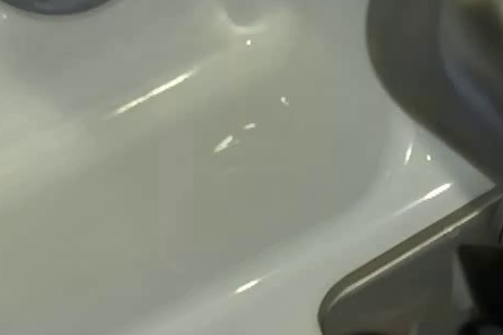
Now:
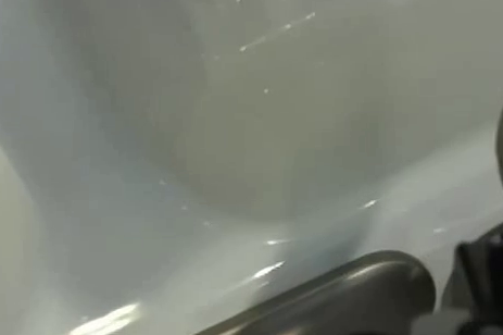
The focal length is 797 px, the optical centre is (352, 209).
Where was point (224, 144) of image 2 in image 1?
out of view
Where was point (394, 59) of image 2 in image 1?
out of view
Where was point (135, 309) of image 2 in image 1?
hidden
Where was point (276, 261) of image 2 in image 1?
out of view
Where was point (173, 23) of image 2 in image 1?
out of view
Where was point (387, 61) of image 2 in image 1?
out of view
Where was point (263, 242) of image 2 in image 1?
out of view
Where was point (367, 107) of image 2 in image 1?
out of view
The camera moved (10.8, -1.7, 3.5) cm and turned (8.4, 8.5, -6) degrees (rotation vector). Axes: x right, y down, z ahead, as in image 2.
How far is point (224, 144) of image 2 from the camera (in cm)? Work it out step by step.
Same point in image 1: out of view, so can't triangulate
Depth by eye ≈ 45.7 cm
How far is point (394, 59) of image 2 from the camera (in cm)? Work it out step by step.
Same point in image 1: out of view, so can't triangulate
Depth by eye ≈ 48.2 cm
